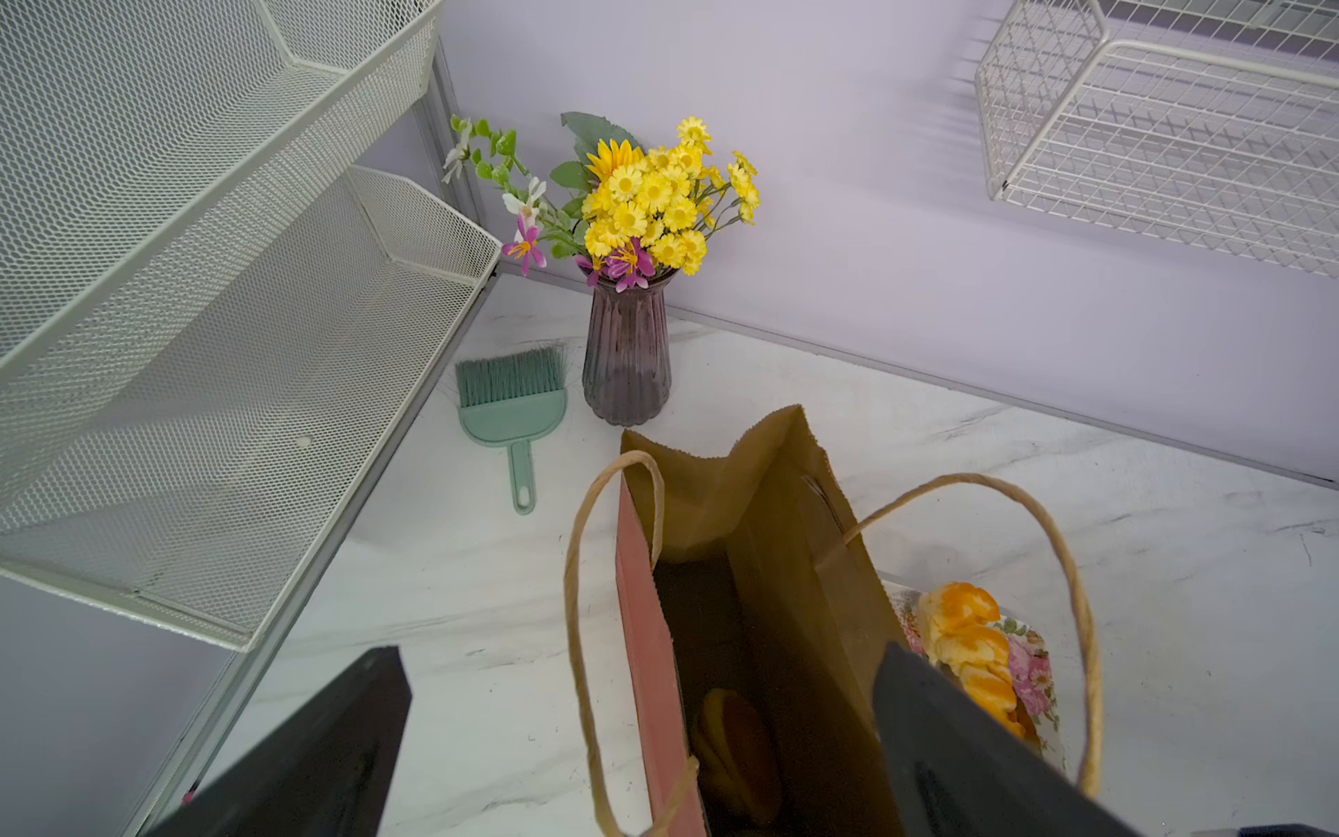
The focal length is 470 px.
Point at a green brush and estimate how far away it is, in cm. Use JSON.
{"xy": [513, 393], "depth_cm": 55.6}
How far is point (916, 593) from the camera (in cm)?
47.4
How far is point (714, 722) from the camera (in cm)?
38.1
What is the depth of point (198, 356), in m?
0.327
